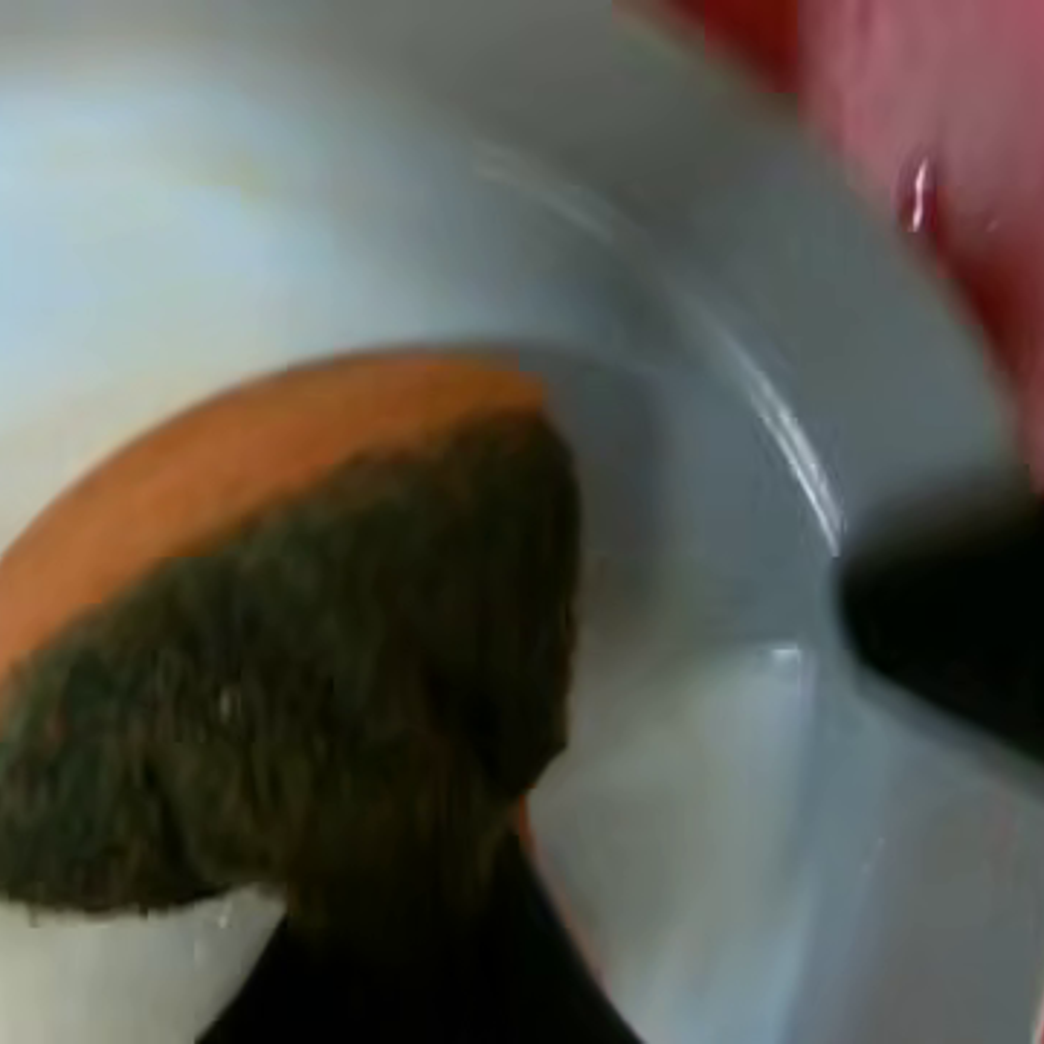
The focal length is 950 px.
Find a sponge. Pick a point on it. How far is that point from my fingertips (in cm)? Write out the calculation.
Where the fingertips would meet: pixel (419, 856), depth ≈ 9.5 cm
Sponge: pixel (242, 700), depth ≈ 8.1 cm
Ahead = object depth - fingertip depth = 8.1 - 9.5 = -1.4 cm
Right of the fingertips ≈ -1.5 cm
Down from the fingertips ≈ -1.9 cm
Total distance = sqrt(ahead^2 + right^2 + down^2) = sqrt((-1.4)^2 + (-1.5)^2 + (-1.9)^2) = 2.8 cm
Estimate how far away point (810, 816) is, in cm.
11.6
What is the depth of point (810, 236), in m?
0.100
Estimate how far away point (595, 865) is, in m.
0.108
